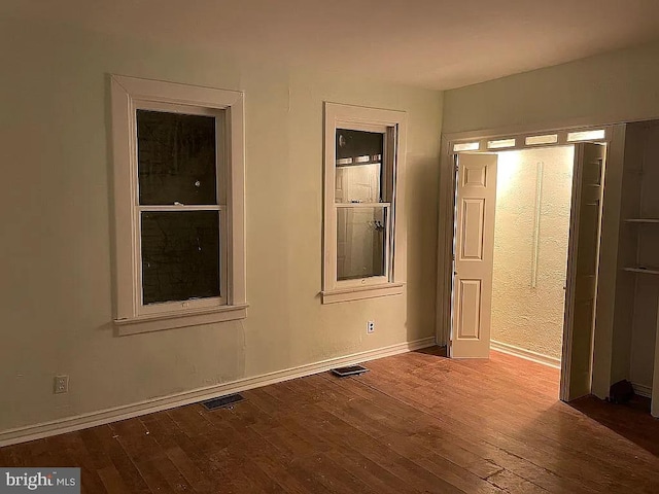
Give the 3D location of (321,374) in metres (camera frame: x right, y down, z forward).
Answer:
(-0.07, 1.12, 4.58)

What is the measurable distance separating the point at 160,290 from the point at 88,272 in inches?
21.7

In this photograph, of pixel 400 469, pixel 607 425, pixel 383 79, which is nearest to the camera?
pixel 400 469

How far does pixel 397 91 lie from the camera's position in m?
4.91

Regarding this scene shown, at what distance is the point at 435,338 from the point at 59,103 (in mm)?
4039

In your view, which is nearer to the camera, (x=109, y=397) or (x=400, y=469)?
(x=400, y=469)

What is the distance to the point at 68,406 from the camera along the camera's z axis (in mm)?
3445

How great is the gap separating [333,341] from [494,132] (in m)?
2.40

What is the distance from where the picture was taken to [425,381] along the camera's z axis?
175 inches

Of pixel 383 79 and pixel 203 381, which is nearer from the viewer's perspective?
pixel 203 381

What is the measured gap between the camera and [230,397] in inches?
159

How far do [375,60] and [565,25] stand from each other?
4.55ft

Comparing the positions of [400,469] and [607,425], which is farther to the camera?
[607,425]

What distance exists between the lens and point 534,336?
501 cm

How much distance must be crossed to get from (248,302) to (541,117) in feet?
9.40

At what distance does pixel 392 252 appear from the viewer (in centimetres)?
505

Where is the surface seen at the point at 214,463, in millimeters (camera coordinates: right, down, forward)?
(-672, 1269, 3055)

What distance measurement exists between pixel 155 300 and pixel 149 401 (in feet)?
2.40

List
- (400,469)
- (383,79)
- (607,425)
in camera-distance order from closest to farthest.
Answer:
(400,469)
(607,425)
(383,79)

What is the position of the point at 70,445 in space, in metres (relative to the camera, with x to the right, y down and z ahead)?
(-1.62, 1.24, 3.26)

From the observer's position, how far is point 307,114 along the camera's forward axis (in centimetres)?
433

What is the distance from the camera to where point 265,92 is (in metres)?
4.09

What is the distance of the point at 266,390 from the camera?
4191 millimetres
